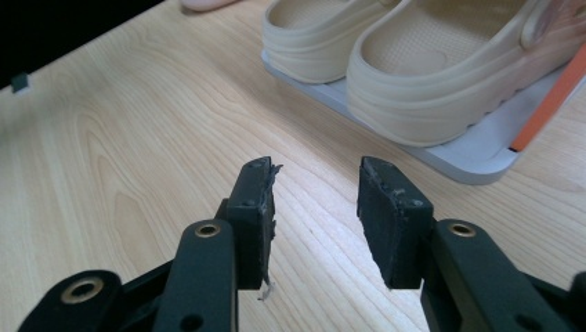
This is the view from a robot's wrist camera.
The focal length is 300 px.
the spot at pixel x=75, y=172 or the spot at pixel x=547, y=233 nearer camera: spot at pixel x=547, y=233
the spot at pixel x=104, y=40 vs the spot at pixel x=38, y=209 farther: spot at pixel x=104, y=40
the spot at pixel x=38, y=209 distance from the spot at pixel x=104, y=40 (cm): 29.0
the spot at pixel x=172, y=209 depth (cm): 22.8
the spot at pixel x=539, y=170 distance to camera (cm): 18.4
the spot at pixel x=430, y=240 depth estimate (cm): 7.2
